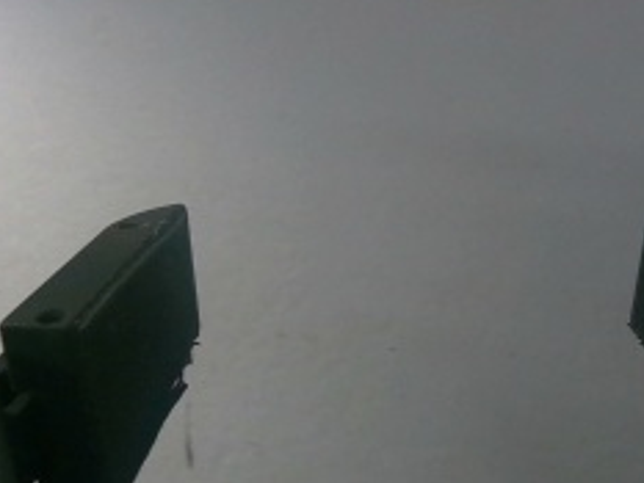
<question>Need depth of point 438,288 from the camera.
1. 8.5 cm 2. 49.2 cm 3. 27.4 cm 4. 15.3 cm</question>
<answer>4</answer>
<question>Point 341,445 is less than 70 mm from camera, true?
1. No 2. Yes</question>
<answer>1</answer>
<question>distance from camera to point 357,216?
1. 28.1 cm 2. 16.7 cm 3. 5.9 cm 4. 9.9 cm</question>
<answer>2</answer>
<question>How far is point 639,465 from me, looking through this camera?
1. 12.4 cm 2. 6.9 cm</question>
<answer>1</answer>
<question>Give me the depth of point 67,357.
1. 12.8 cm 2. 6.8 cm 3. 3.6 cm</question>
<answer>2</answer>
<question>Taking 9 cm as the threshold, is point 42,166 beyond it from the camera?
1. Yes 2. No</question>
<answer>1</answer>
